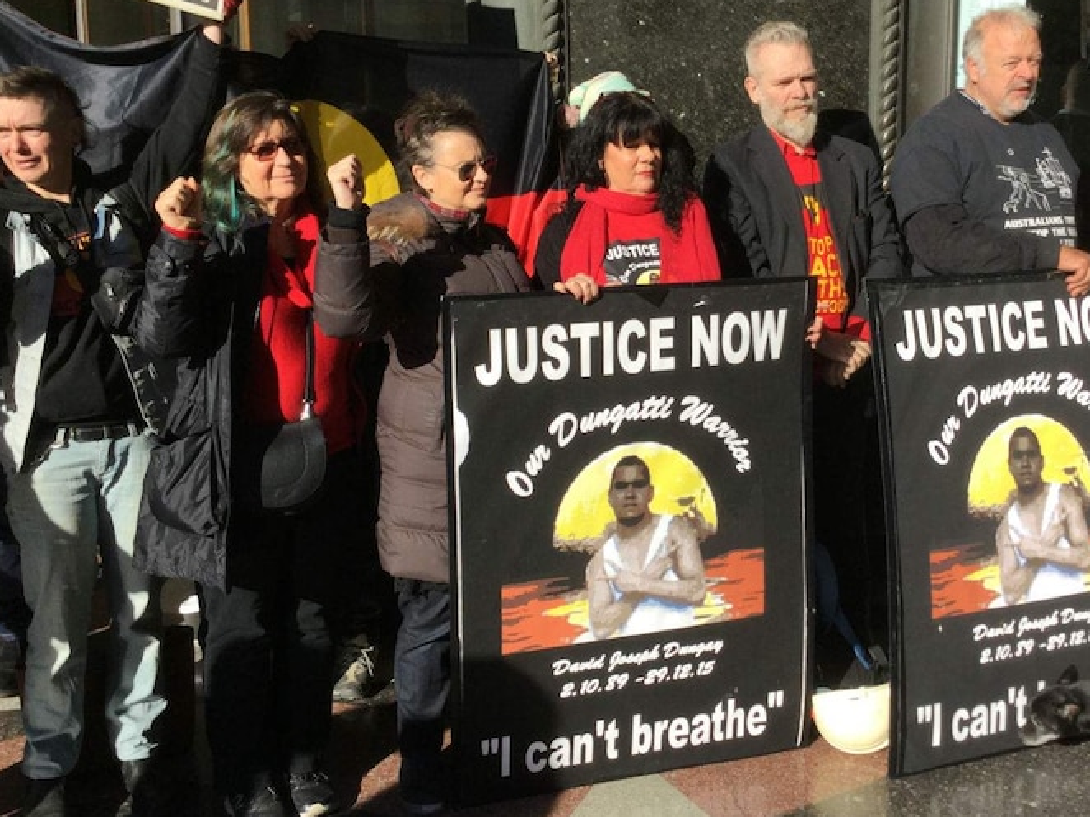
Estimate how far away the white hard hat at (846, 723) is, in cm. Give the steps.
Edge pixels: (811, 716), (890, 716)
True span ~ 21.5 cm
Span in the image = 890 - 811 = 79 px
Focal length ~ 1450 px
Distance = focal length * true span / span in the image = 1450 * 21.5 / 79 = 394.6 cm
